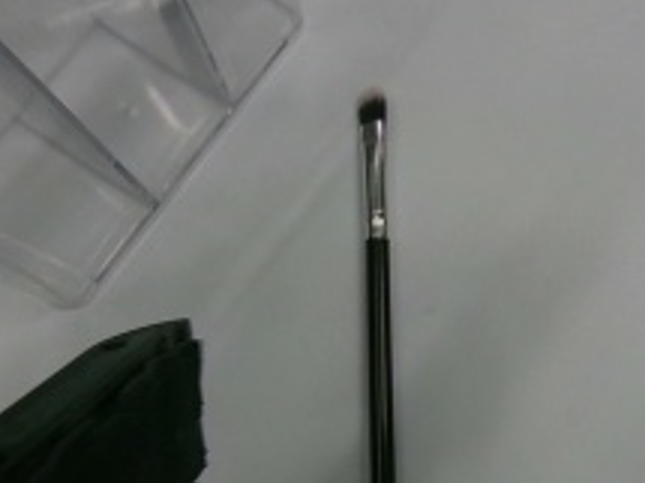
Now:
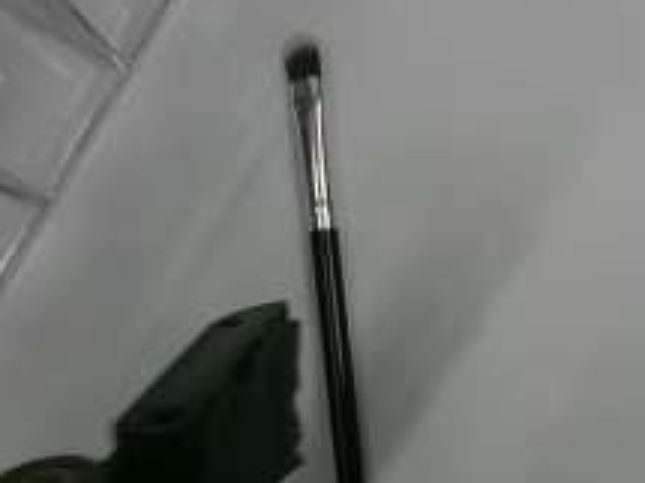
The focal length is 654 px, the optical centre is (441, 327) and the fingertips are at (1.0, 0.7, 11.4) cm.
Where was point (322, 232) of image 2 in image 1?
[376, 241]
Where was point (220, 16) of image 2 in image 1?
[311, 74]
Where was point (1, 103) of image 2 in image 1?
[135, 128]
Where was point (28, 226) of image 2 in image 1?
[140, 221]
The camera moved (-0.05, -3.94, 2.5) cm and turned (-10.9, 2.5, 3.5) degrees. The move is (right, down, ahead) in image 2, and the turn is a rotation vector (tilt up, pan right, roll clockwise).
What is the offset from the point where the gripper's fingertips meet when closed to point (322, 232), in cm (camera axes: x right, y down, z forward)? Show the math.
Match in image 1: (376, 241)
Lens distortion: small
With the camera's turn undone = (376, 241) rotated by (10.9, -2.5, -3.5) degrees = (334, 114)
Shift in y = 114 − 232 = -118 px
Pixels from centre = 114 − 327 = -213 px
Depth = (focal length × move down − pixels from centre × move ahead) / shift = (654 × (-3.94) − (-213) × 2.5) / (-118) = (-2576.76 − (-532.5)) / (-118) = -2044.26 / (-118) = 17.3 cm
Right of the camera = (x − centre x) × depth / focal length = (322 − 441) × 17.3 / 654 = -3.1 cm
Down from the camera = (y − centre y) × depth / focal length = (232 − 327) × 17.3 / 654 = -2.5 cm
From the fingertips = (right, down, depth) − fingertips = (-3.1, -2.5, 17.3) − (1.0, 0.7, 11.4) = (-4.1, -3.2, 5.9) cm
Is that point where the fingertips would close? no
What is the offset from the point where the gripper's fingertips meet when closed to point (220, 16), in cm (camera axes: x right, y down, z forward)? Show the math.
Match in image 1: (311, 74)
Lens distortion: small
With the camera's turn undone = (311, 74) rotated by (10.9, -2.5, -3.5) degrees = (245, -75)
Shift in y = -75 − 16 = -91 px
Pixels from centre = -75 − 327 = -402 px
Depth = (focal length × move down − pixels from centre × move ahead) / shift = (654 × (-3.94) − (-402) × 2.5) / (-91) = (-2576.76 − (-1005)) / (-91) = -1571.76 / (-91) = 17.3 cm
Right of the camera = (x − centre x) × depth / focal length = (220 − 441) × 17.3 / 654 = -5.8 cm
Down from the camera = (y − centre y) × depth / focal length = (16 − 327) × 17.3 / 654 = -8.2 cm
From the fingertips = (right, down, depth) − fingertips = (-5.8, -8.2, 17.3) − (1.0, 0.7, 11.4) = (-6.8, -8.9, 5.9) cm
Is that point where the fingertips would close? no
